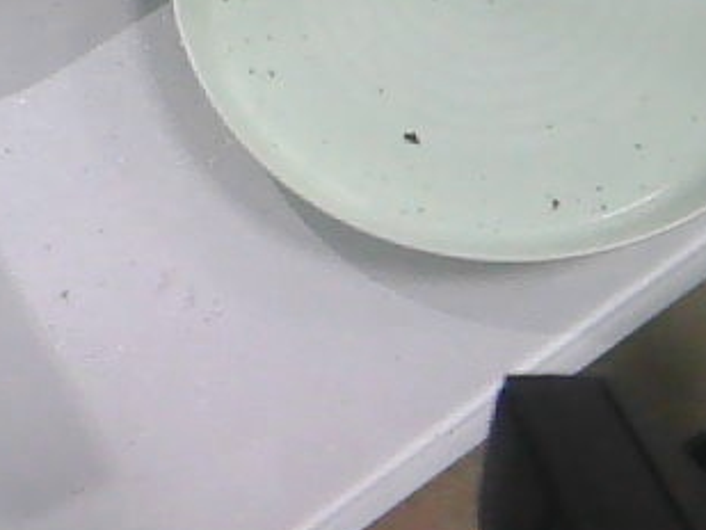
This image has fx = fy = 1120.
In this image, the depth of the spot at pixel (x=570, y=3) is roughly 32.7 cm.
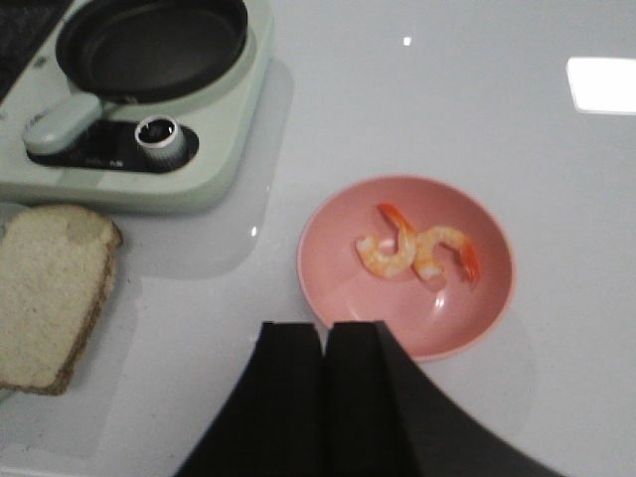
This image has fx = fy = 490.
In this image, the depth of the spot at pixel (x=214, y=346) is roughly 34.8 cm.
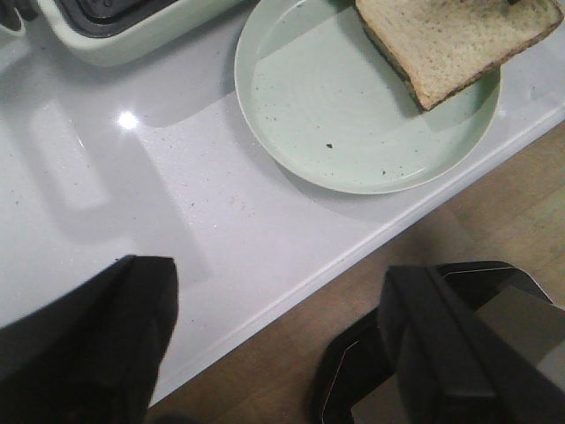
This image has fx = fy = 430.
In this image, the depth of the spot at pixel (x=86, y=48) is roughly 27.6 cm.
